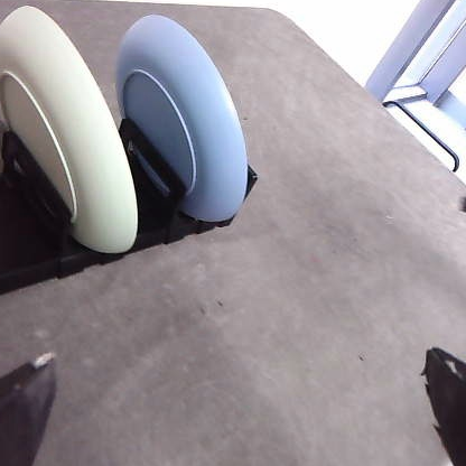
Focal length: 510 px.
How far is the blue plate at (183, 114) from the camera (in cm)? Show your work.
Actual size: about 18.4 cm
Edges: (131, 27), (239, 209)
Apparent size = sqrt((239 - 131)^2 + (209 - 27)^2) = 212 px
Distance = focal length * actual size / apparent size = 510 * 18.4 / 212 = 44.3 cm
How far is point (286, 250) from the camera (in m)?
0.61
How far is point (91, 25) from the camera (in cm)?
74.7
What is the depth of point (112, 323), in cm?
44.5
